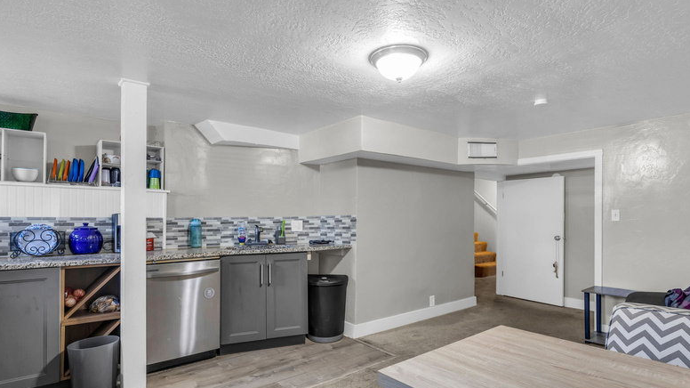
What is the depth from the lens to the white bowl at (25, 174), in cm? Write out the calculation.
Edges: (12, 173), (38, 175)
True size across the view ~ 22.0 cm
Apparent size = sqrt((38 - 12)**2 + (175 - 173)**2) = 26 px
Focal length ~ 380 px
Depth = focal length * true size / apparent size = 380 * 22.0 / 26 = 321.5 cm
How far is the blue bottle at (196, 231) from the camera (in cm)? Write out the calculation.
Edges: (195, 218), (195, 248)
True size across the view ~ 31.2 cm
Apparent size = 248 - 218 = 30 px
Depth = focal length * true size / apparent size = 380 * 31.2 / 30 = 395.2 cm
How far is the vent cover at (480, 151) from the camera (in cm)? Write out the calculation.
Edges: (467, 150), (497, 150)
True size across the view ~ 36.2 cm
Apparent size = 497 - 467 = 30 px
Depth = focal length * true size / apparent size = 380 * 36.2 / 30 = 458.5 cm
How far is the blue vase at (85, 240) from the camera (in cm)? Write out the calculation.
Edges: (68, 239), (103, 239)
True size across the view ~ 30.7 cm
Apparent size = 103 - 68 = 35 px
Depth = focal length * true size / apparent size = 380 * 30.7 / 35 = 333.3 cm
